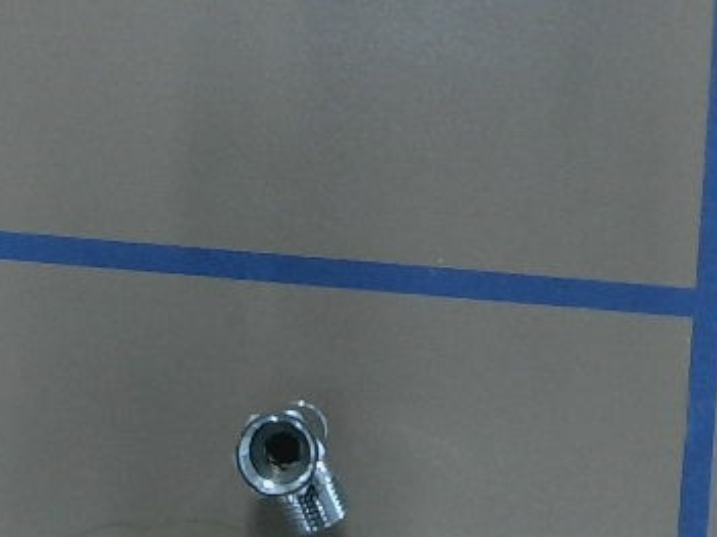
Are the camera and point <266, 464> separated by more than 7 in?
Yes
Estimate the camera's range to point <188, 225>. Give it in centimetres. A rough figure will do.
In camera coordinates, point <188, 225> has a depth of 34 cm.
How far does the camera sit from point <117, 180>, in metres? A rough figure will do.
The camera is separated from point <117, 180> by 0.34 m.
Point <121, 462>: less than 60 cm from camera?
Yes
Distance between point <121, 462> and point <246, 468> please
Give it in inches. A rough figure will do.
The straight-line distance between point <121, 462> and point <246, 468> is 3 in.
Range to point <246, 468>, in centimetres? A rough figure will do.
Seen from the camera, point <246, 468> lies at a depth of 27 cm.
